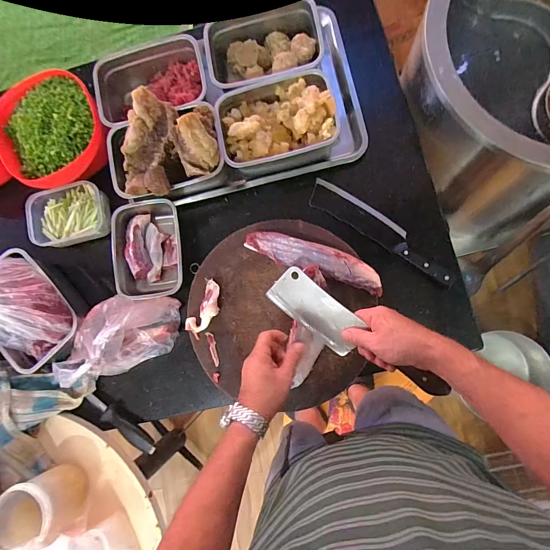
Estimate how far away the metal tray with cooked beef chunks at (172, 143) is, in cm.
58.3
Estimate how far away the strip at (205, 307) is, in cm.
59.2
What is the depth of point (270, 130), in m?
0.564
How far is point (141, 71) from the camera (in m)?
0.607
